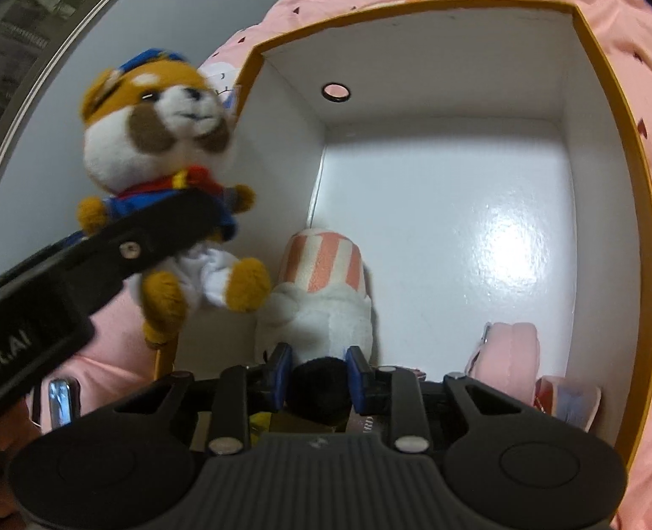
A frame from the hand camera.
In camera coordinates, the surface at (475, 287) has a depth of nineteen centimetres.
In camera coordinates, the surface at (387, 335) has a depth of twenty-one centimetres.
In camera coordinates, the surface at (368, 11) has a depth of fourteen centimetres.
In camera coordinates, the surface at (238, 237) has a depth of nineteen centimetres.
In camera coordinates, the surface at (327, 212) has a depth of twenty-five centimetres.
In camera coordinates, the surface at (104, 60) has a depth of seventy-five centimetres.
